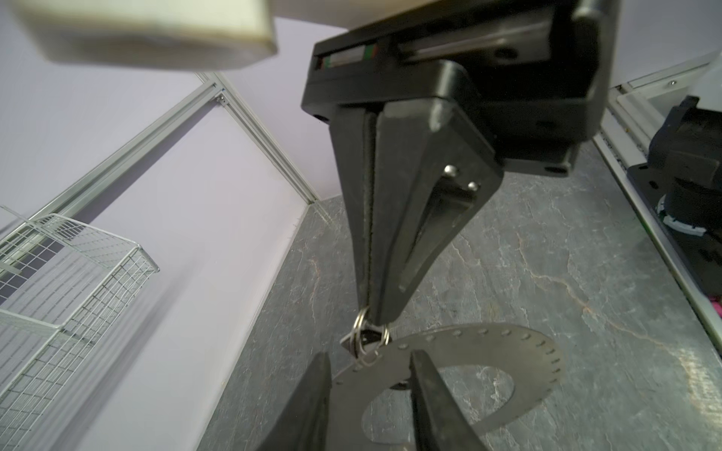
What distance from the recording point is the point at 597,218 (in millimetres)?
371

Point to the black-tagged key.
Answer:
(365, 340)

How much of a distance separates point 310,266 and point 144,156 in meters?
0.40

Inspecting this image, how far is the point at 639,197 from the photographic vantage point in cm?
36.0

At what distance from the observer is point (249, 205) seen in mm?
702

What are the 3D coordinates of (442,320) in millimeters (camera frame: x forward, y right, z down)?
(389, 119, 141)

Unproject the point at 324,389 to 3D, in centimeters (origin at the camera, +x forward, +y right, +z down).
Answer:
(8.3, -1.3, 5.1)

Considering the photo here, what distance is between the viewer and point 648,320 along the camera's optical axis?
0.913 feet

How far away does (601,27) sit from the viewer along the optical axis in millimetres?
52

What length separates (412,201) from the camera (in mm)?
78

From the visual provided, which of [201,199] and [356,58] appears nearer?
[356,58]

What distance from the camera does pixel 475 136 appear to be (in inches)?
3.15

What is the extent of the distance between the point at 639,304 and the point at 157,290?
2.467 feet

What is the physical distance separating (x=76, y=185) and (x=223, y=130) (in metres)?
0.33

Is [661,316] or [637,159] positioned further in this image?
[637,159]

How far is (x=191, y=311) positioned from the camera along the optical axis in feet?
1.77

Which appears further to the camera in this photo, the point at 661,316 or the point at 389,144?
the point at 661,316

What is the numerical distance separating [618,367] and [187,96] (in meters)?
0.86
